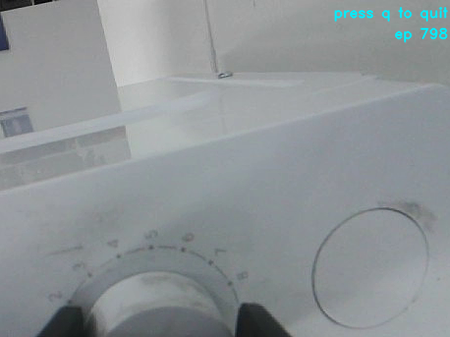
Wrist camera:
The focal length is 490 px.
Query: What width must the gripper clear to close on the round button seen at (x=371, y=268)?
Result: Roughly 35 mm.
